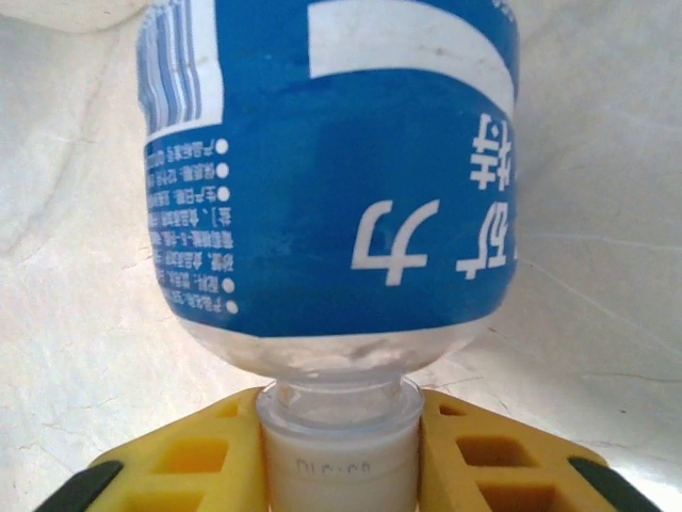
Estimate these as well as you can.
how far is it pixel (62, 257) to the blue-labelled bottle at (330, 171)
Report lengths in centimeters.
approx. 21.6 centimetres
What's the z-distance of the blue-labelled bottle at (330, 171) from the camera (centimeters)?
approx. 5.3 centimetres
What's the spatial distance between pixel (79, 128) and pixel (464, 378) (centimeters)?
approx. 20.0 centimetres
Say the depth of pixel (599, 472). Report lengths in centimeters.
approx. 5.9 centimetres
How far from the camera would you say pixel (79, 128) is (centimeters)?
approx. 19.6 centimetres
How far apart, point to point, are pixel (599, 472) and pixel (309, 372) (centimeters)?
approx. 4.4 centimetres
How much further away from here is pixel (62, 257) than pixel (594, 342) (centimeters)?
approx. 12.0 centimetres
